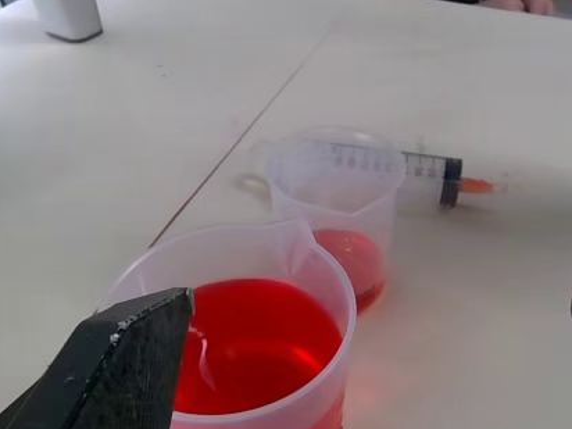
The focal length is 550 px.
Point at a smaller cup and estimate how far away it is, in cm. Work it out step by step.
Pixel: (335, 178)
Edge pixels: (273, 205), (393, 228)
Apparent size = √((393 − 273)² + (228 − 205)²) = 122 px
True size ≈ 6.8 cm
Distance from the camera = focal length × true size ÷ apparent size = 550 × 6.8 ÷ 122 = 30.7 cm
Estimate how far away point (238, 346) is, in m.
0.245
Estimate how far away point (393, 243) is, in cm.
36.7
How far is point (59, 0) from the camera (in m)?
0.526
